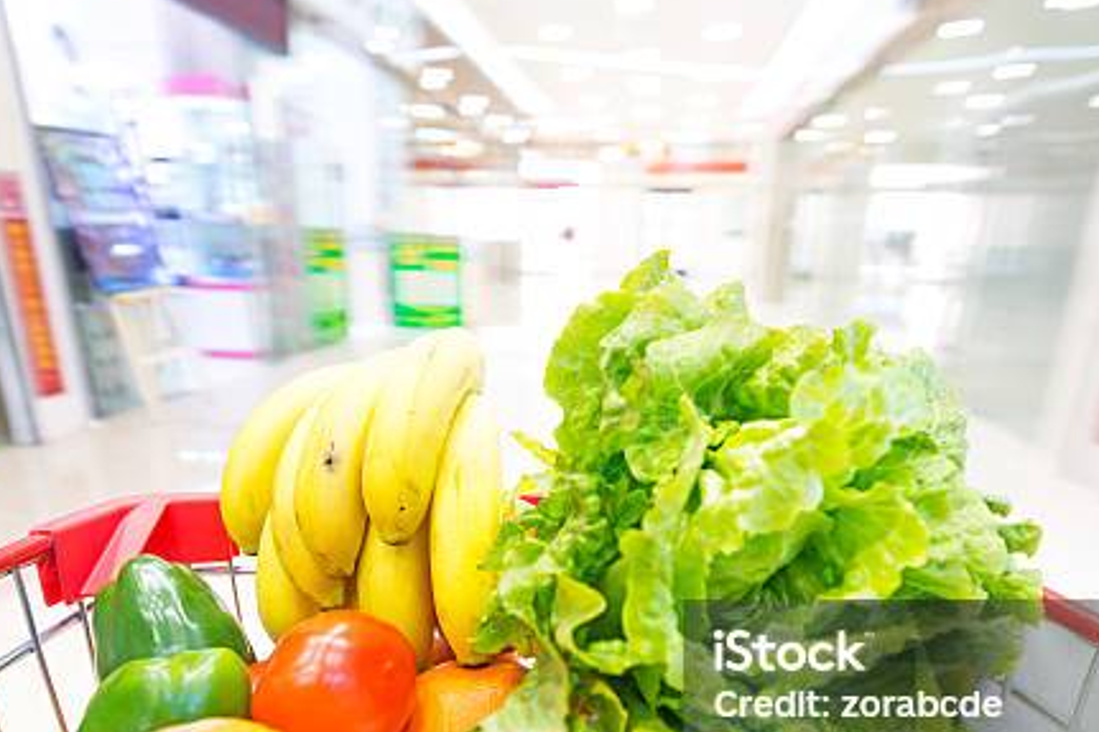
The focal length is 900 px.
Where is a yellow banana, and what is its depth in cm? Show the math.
Pixel: (465, 524)
Edges: (457, 659), (475, 396)
Size in pixels = √((475 - 457)² + (659 - 396)²) = 264 px
Real size ≈ 12.9 cm
Depth = focal length · real size / size in pixels = 900 · 12.9 / 264 = 44.0 cm
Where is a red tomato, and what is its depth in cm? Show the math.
Pixel: (337, 687)
Edges: (251, 715), (416, 661)
Size in pixels = √((416 - 251)² + (715 - 661)²) = 174 px
Real size ≈ 7.5 cm
Depth = focal length · real size / size in pixels = 900 · 7.5 / 174 = 38.8 cm
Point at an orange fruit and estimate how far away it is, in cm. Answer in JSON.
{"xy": [442, 730], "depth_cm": 41.8}
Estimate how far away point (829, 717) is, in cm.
34.7
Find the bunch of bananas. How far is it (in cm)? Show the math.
Pixel: (373, 493)
Edges: (340, 605), (422, 337)
Size in pixels = √((422 - 340)² + (605 - 337)²) = 280 px
Real size ≈ 14.5 cm
Depth = focal length · real size / size in pixels = 900 · 14.5 / 280 = 46.6 cm
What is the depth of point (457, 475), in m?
0.451
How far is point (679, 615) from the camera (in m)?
0.329
